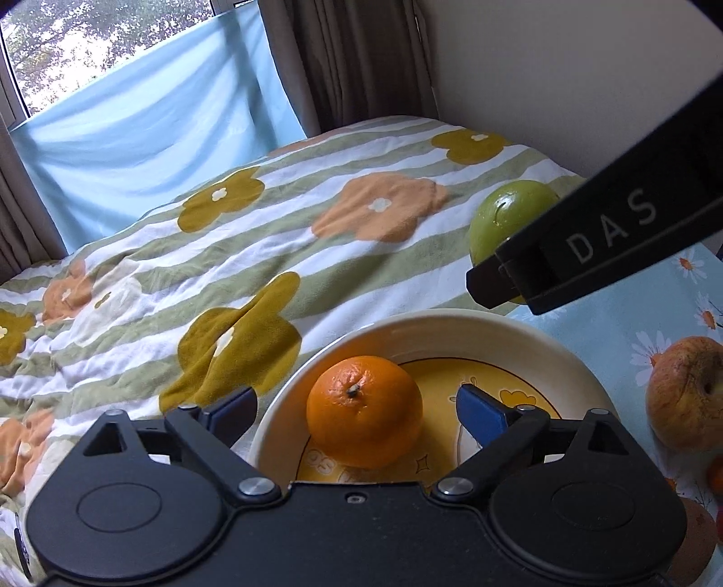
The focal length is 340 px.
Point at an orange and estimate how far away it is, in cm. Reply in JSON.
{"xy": [363, 410], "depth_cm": 15.1}
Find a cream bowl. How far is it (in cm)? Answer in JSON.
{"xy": [452, 322], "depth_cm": 19.7}
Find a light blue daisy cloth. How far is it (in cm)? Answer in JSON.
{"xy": [633, 316], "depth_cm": 20.3}
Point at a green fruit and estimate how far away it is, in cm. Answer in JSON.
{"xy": [508, 219], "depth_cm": 12.1}
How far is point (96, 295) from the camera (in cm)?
70.8
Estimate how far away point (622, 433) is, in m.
0.070
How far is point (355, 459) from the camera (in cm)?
15.6
